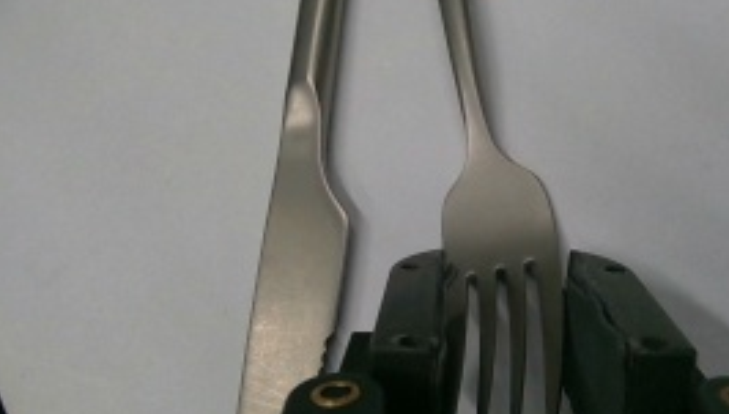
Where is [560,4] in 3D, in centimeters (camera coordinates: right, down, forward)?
(4.4, -4.5, 13.2)

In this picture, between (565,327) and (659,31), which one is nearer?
(565,327)

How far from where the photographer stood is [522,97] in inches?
5.02

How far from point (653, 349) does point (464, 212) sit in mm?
62

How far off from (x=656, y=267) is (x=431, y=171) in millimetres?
51

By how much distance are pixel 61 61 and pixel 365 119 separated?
0.390 feet

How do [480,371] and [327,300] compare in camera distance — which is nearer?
[480,371]

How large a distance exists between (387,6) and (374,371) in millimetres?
109

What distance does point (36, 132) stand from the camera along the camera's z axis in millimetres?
200

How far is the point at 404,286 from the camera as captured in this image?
0.086 metres

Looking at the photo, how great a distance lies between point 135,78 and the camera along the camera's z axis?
18.9 cm

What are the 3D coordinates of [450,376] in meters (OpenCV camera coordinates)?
(0.014, 0.027, 0.091)

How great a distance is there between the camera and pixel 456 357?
0.089m

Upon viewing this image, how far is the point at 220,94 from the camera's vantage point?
17.0 centimetres

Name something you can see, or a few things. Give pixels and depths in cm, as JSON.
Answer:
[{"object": "knife", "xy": [297, 242], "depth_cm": 13.8}, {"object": "fork", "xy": [497, 220], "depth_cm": 11.8}]

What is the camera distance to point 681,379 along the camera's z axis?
2.43 inches

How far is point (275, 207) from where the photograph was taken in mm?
145

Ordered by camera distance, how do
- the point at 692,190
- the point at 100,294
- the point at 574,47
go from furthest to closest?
1. the point at 100,294
2. the point at 574,47
3. the point at 692,190
